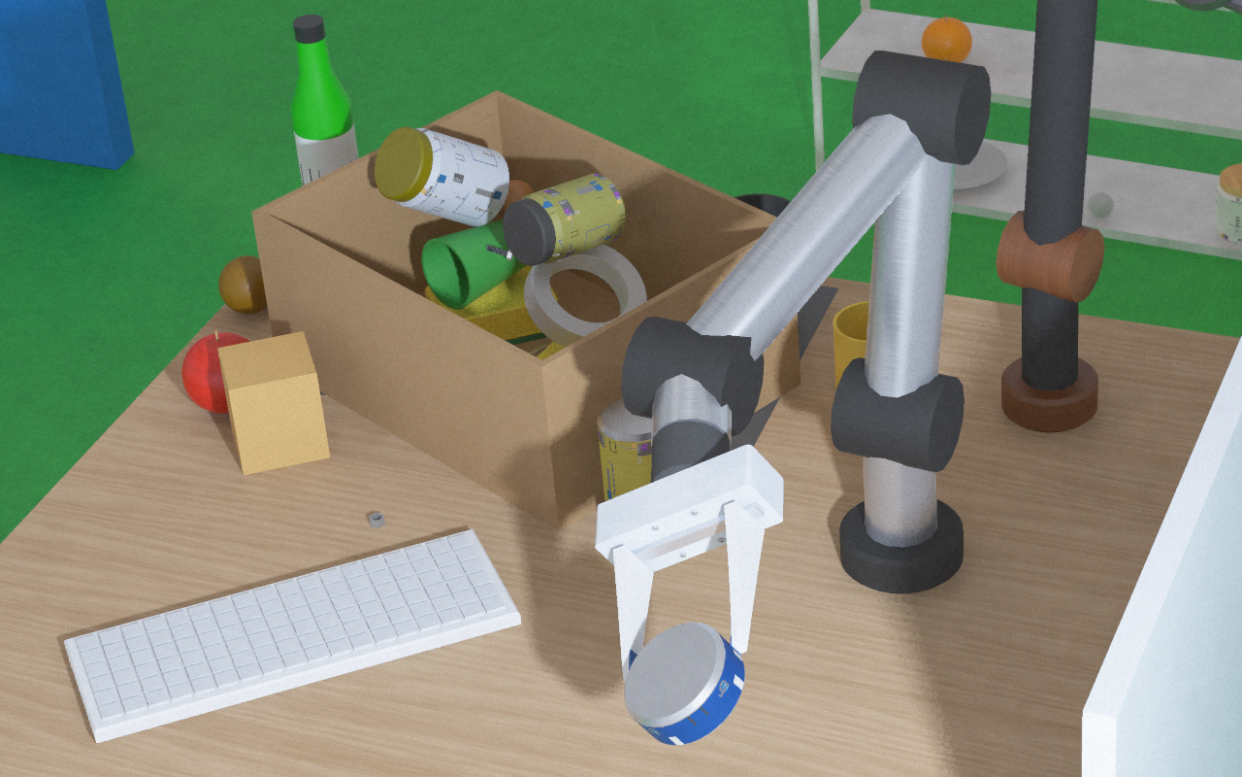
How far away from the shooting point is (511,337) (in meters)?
2.79

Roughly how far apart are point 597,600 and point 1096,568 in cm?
41.6

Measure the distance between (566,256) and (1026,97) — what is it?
76.18 inches

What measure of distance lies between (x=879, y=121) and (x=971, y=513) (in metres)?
0.41

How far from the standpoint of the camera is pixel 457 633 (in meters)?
2.42

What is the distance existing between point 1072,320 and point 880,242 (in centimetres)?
31.5

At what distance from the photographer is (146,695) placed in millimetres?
2374

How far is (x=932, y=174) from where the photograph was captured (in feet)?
7.53

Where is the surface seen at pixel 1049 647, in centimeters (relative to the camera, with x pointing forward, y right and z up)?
(236.5, 34.3, -20.7)

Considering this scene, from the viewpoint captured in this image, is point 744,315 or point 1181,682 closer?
point 1181,682

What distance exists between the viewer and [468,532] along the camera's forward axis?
8.302 feet

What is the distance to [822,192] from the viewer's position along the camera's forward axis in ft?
7.45

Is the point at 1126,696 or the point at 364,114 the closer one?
the point at 1126,696

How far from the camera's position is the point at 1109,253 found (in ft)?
14.76

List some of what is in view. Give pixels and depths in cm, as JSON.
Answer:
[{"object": "jar", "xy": [564, 219], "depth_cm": 265.1}]

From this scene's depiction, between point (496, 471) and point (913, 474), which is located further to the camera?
point (496, 471)

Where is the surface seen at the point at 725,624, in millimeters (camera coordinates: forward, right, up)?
(2421, 86, -194)

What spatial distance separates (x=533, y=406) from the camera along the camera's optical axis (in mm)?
2488
